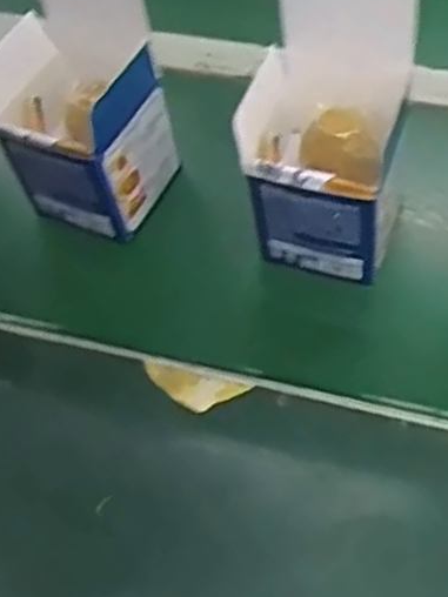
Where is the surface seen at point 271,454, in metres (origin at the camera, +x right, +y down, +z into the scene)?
(0.027, 0.089, 0.483)

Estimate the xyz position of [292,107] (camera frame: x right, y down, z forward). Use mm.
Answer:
(42, -118, 505)

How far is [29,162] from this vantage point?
1.765 feet

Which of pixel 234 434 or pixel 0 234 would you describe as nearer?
pixel 234 434

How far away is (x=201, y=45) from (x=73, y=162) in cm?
18.2

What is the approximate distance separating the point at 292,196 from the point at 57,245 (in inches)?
11.84

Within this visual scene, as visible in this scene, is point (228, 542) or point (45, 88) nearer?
point (228, 542)

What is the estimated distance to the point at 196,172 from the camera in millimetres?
732

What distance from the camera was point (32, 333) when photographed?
0.537m

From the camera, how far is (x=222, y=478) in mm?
481

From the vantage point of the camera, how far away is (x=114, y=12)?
0.505 m

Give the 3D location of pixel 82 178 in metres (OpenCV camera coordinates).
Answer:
(-0.089, -0.076, 0.526)

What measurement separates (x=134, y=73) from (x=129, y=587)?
11.72 inches

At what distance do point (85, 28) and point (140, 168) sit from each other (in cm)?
9.9

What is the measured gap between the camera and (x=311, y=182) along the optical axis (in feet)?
1.577

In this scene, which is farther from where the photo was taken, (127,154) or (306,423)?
(127,154)

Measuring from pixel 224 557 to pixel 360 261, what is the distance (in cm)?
19.4

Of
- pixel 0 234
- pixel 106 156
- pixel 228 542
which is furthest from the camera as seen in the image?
pixel 0 234

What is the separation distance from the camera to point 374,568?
445 mm

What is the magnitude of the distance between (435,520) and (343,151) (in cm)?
21.7

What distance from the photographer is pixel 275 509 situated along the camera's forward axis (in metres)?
0.469

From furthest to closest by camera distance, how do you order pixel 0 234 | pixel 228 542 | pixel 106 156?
1. pixel 0 234
2. pixel 106 156
3. pixel 228 542

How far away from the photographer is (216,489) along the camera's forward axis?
478 millimetres
